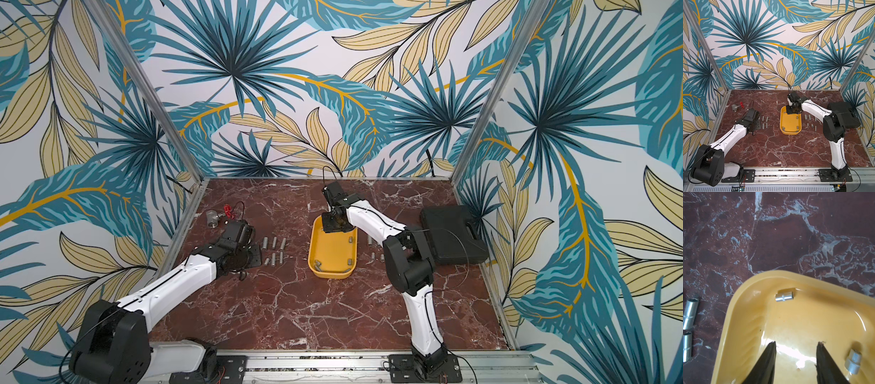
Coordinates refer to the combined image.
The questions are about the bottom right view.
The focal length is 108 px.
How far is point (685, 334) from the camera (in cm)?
18.2
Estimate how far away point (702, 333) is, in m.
0.187
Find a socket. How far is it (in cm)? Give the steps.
Position in the image: (853, 361)
Edge pixels: (850, 372), (856, 351)
Apparent span = sqrt((856 - 850)**2 + (372 - 351)**2) = 22 px
Real span ~ 2.6 cm
Depth = focal length * real span / apparent span = 108 * 2.6 / 22 = 12.8 cm
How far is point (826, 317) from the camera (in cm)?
14.5
